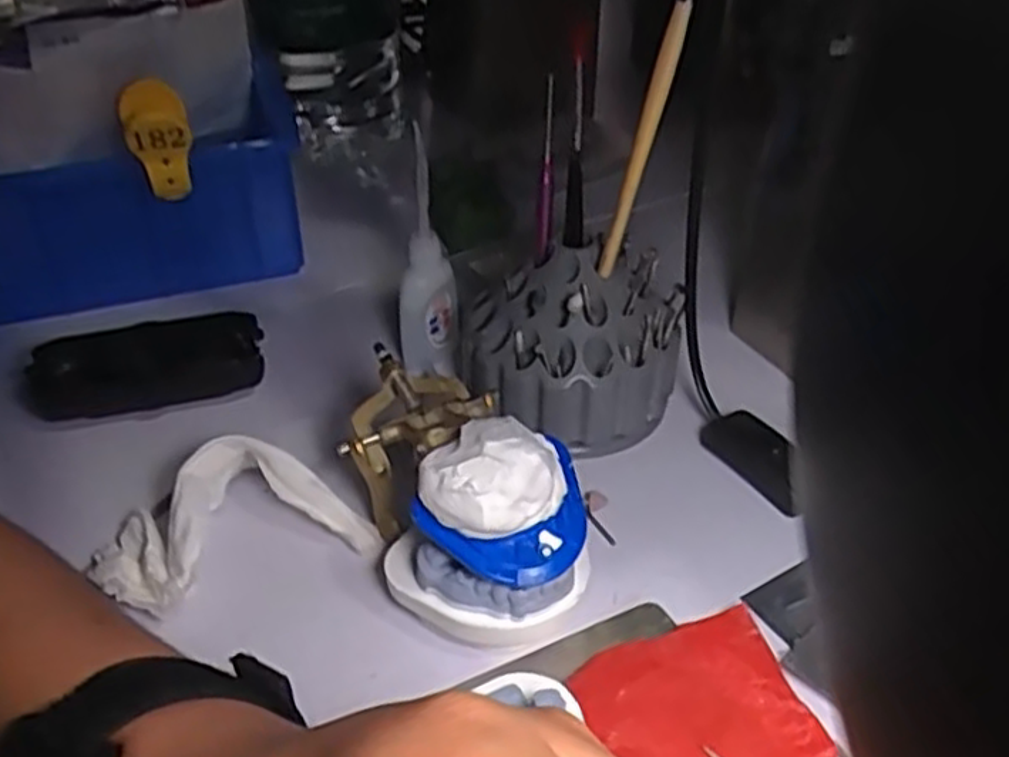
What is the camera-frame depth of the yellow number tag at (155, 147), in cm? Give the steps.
Edge pixels: (142, 78), (176, 201)
Actual size parallel to the image plane: about 6.8 cm
Apparent size = sqrt((176 - 142)^2 + (201 - 78)^2) = 128 px
Focal length: about 900 px
Depth = focal length * actual size / apparent size = 900 * 6.8 / 128 = 47.8 cm
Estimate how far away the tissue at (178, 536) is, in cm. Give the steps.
Edge pixels: (86, 574), (345, 502)
Actual size parallel to the image plane: about 11.3 cm
Apparent size = sqrt((345 - 86)^2 + (574 - 502)^2) = 269 px
Depth = focal length * actual size / apparent size = 900 * 11.3 / 269 = 37.8 cm
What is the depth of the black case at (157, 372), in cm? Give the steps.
Edge pixels: (21, 389), (260, 347)
Actual size parallel to the image plane: about 12.6 cm
Apparent size = sqrt((260 - 21)^2 + (389 - 347)^2) = 243 px
Depth = focal length * actual size / apparent size = 900 * 12.6 / 243 = 46.7 cm
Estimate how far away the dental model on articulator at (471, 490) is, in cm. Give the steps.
Edge pixels: (454, 376), (454, 638)
Actual size parallel to the image plane: about 10.4 cm
Apparent size = 638 - 376 = 262 px
Depth = focal length * actual size / apparent size = 900 * 10.4 / 262 = 35.7 cm
